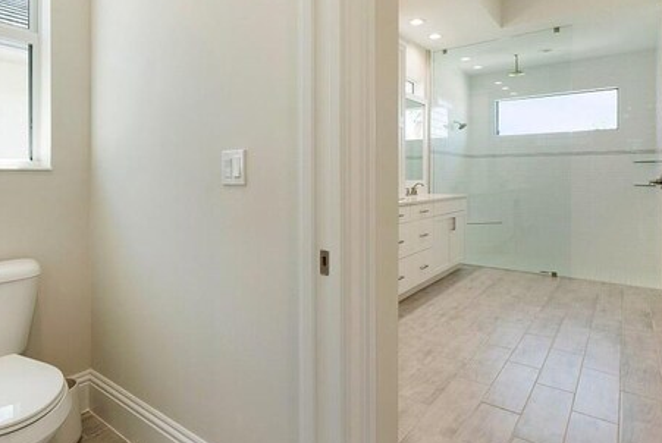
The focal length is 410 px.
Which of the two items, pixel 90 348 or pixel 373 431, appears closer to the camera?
pixel 373 431

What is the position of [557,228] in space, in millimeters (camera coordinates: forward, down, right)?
(4257, 72, 2393)

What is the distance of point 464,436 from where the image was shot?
1.57m

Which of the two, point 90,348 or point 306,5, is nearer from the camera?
point 306,5

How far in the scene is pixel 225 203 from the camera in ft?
3.97

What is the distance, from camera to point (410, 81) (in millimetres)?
4172

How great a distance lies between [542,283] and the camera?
3.92 m

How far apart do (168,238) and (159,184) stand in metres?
0.20

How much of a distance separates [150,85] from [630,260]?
442 cm

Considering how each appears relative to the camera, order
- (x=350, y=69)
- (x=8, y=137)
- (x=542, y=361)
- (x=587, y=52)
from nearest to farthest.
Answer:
(x=350, y=69)
(x=8, y=137)
(x=542, y=361)
(x=587, y=52)

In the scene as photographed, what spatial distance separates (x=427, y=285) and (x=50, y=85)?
125 inches

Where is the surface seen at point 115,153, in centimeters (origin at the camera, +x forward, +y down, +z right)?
(167, -28, -88)

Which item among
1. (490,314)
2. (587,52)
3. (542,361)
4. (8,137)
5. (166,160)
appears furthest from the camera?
(587,52)

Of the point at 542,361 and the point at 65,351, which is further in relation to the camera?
the point at 542,361

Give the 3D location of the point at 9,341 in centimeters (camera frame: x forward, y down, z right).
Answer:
(149, 43, -116)

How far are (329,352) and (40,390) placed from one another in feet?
2.92

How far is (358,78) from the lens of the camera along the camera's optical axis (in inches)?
34.0

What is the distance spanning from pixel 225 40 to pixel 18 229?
3.84 feet

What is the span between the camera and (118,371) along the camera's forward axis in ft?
5.53

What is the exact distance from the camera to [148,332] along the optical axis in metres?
1.53

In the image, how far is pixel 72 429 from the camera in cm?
159

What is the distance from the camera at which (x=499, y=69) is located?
448cm

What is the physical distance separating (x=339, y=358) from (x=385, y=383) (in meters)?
0.16
